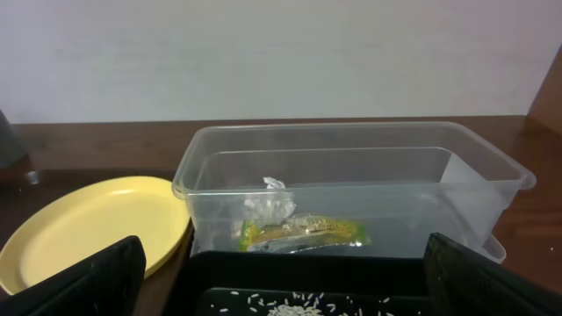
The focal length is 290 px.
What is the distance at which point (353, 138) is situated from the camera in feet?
1.150

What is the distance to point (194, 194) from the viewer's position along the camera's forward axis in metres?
0.244

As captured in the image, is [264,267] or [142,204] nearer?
[264,267]

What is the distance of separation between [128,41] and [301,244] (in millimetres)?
507

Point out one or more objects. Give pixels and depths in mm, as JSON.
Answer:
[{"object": "tub", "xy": [352, 144], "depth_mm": 355}, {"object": "plate", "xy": [88, 229], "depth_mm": 335}]

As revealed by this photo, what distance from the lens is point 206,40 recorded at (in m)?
0.542

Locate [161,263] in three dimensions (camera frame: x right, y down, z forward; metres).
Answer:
(-0.119, 0.108, 0.287)

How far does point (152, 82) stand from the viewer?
22.96 inches

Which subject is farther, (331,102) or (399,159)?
(331,102)

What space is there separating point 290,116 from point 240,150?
11.84 inches

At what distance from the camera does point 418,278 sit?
0.248m

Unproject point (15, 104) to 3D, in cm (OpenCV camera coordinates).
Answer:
(-56.1, -11.3, 60.3)

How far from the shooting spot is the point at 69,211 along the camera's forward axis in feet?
1.156

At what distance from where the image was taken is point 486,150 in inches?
11.56

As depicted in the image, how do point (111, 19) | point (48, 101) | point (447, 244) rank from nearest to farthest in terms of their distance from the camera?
point (447, 244) → point (111, 19) → point (48, 101)

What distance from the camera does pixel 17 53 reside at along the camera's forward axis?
55.0cm

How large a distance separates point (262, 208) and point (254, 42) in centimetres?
39.1

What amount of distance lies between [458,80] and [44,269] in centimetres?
73.6
